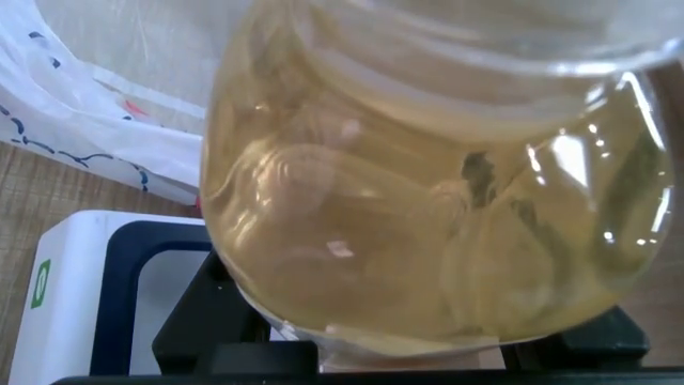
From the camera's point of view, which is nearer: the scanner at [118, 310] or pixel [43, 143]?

That's the scanner at [118, 310].

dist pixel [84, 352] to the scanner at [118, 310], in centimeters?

About 1.5 cm apart.

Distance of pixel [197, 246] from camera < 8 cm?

nope

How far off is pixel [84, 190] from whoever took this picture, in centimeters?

About 17.6 cm from the camera.

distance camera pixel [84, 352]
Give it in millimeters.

Roughly 114 mm.

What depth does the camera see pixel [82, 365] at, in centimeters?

Estimated at 11.3 cm.

